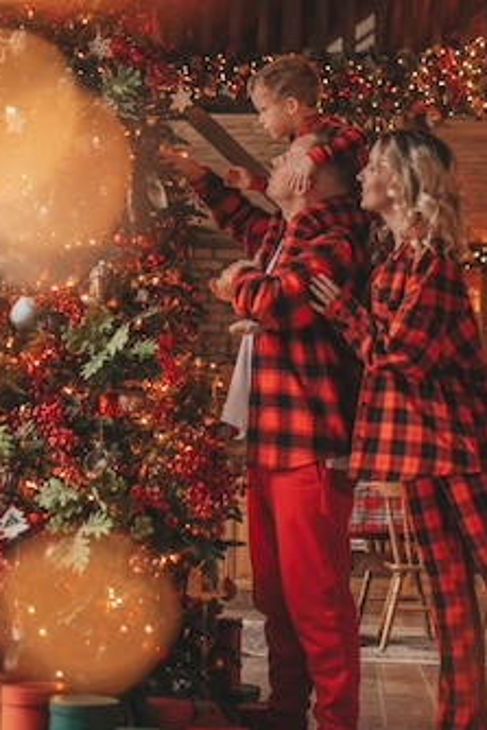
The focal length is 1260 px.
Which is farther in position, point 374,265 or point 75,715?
point 374,265

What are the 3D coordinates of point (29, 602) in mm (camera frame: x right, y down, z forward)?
(-509, 559, 3045)

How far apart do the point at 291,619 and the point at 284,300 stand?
800 mm

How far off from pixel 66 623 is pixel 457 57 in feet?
13.4

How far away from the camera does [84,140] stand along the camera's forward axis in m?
3.17

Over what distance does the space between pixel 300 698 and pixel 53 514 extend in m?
0.82

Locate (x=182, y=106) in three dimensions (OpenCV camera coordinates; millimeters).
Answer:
(-159, -673, 3235)

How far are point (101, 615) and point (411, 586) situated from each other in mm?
5887

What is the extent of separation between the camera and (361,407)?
2.96 metres

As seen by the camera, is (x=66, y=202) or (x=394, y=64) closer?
(x=66, y=202)

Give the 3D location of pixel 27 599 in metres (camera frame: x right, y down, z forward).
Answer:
(-0.51, 0.55, 3.04)

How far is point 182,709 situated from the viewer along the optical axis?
307 cm

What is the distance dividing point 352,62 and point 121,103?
3291mm

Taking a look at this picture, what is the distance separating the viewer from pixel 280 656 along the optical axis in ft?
10.7

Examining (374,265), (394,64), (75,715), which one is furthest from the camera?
(394,64)

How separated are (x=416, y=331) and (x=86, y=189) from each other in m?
0.92

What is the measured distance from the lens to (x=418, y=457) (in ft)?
9.41

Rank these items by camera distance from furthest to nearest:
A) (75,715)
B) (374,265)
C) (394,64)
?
(394,64), (374,265), (75,715)

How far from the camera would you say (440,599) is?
300cm

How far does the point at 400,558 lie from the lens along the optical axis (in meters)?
6.51

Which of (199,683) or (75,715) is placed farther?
(199,683)

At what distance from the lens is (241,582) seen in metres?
9.32

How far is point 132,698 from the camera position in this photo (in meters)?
3.07
